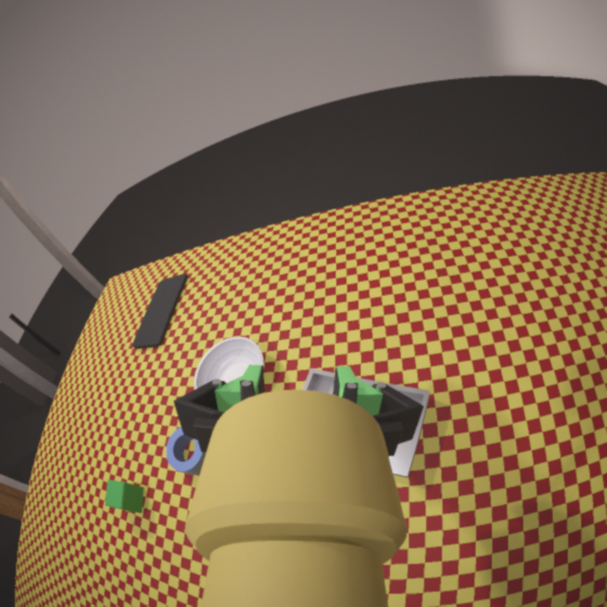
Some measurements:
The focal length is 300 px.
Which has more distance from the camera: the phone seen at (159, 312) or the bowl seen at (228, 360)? The phone
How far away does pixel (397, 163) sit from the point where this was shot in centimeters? 198cm
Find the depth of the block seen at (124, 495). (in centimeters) 25cm
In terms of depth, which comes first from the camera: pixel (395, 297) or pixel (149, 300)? Pixel (395, 297)
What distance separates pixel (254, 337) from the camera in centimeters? 37cm
